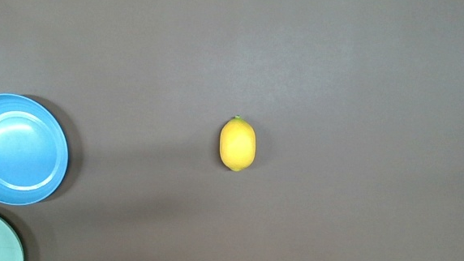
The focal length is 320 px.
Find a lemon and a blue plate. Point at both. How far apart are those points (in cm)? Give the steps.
Lemon: at (238, 134), depth ~ 49.4 cm
Blue plate: at (10, 141), depth ~ 55.6 cm
Difference across the image ~ 39.9 cm
Depth difference = 55.6 - 49.4 = 6.2 cm
Total distance = sqrt(difference across the image**2 + depth difference**2) = sqrt(39.9**2 + 6.2**2) = 40.4 cm
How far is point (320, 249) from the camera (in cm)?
59.0
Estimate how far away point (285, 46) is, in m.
0.526
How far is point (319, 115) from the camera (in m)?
0.545
